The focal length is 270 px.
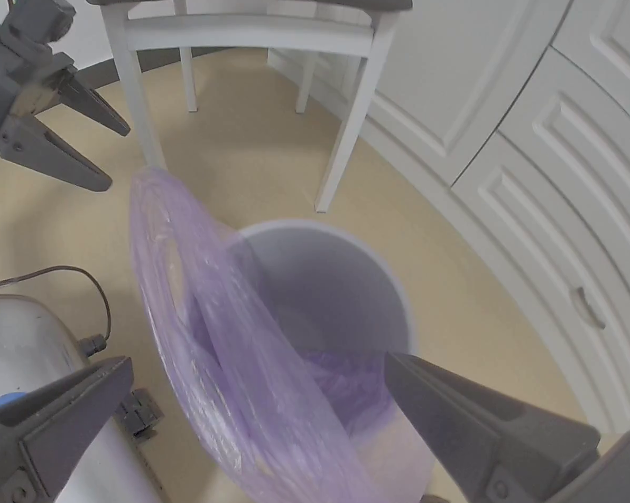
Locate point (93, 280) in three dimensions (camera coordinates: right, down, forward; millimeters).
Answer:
(-419, 66, 417)

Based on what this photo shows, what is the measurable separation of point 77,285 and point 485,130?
0.862 m

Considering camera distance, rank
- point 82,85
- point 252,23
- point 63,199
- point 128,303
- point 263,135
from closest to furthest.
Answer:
point 82,85
point 252,23
point 128,303
point 63,199
point 263,135

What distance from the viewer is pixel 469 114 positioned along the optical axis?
0.493 meters

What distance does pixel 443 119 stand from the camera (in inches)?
21.48

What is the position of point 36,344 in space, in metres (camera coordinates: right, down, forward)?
(-0.249, 0.097, 0.164)

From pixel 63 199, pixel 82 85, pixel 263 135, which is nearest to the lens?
pixel 82 85

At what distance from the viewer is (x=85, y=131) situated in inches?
22.74

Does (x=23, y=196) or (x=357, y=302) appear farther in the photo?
(x=23, y=196)

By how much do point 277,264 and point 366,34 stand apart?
1.034 ft

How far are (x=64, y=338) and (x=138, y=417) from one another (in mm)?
141

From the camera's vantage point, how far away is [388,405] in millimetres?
236

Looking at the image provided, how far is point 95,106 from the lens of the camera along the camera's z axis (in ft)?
0.558

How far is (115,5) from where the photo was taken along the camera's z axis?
6.92 inches

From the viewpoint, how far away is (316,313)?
44.2cm

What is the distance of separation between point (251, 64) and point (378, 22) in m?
0.812

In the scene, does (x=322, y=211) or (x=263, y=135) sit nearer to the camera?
(x=322, y=211)

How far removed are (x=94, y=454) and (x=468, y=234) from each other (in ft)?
2.531

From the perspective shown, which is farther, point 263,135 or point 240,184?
point 263,135

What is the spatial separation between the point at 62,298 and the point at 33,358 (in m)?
0.330

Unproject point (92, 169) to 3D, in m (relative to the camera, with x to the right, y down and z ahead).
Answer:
(-0.135, -0.049, 0.127)

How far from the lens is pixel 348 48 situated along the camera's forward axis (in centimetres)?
29.9

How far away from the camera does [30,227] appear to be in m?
0.420
